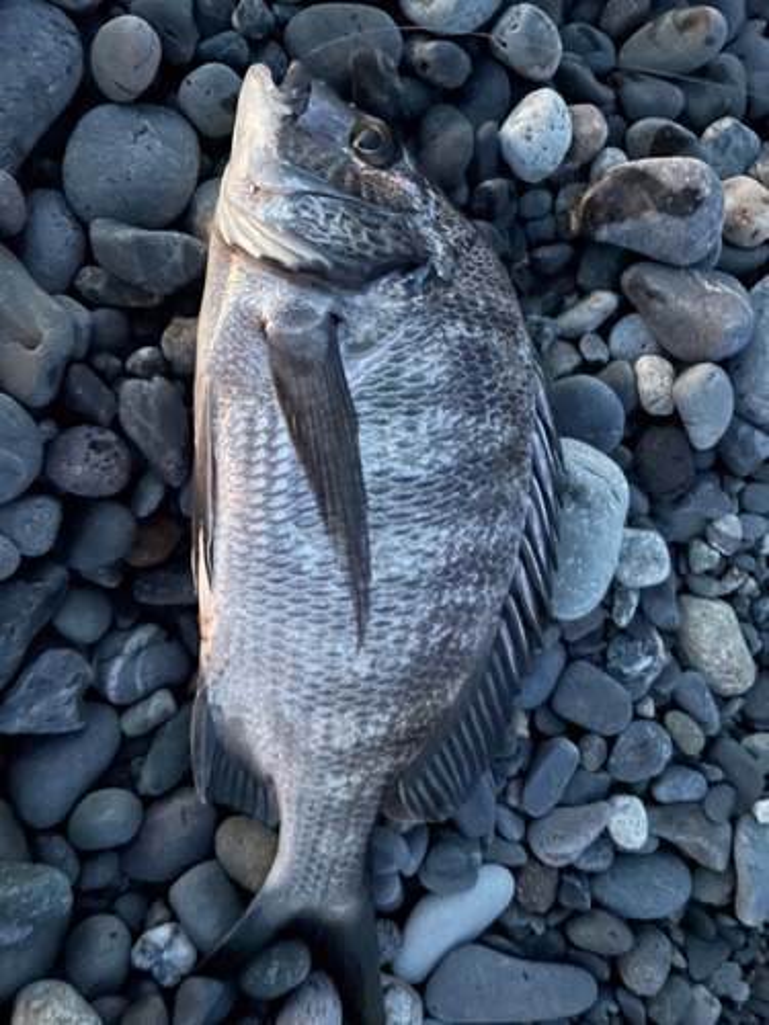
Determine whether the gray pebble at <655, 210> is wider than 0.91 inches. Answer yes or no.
Yes
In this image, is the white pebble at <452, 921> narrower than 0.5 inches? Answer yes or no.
No
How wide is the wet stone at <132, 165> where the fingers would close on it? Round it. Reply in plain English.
Around 2 inches across.
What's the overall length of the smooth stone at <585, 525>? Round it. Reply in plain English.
3 inches, roughly.
